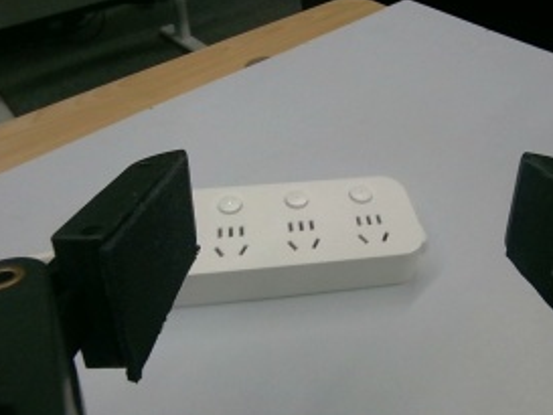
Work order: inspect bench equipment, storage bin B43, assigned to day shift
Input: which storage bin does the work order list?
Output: The work order lists storage bin B43.
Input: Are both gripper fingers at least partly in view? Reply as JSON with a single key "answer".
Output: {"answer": "yes"}
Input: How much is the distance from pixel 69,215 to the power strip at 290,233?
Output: 163 millimetres.
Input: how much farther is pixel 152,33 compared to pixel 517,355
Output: 1684 millimetres.
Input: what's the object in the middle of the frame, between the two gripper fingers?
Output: It's a white power strip.
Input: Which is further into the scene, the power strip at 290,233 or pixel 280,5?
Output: Pixel 280,5.
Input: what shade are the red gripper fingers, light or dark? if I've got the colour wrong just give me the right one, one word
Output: Black
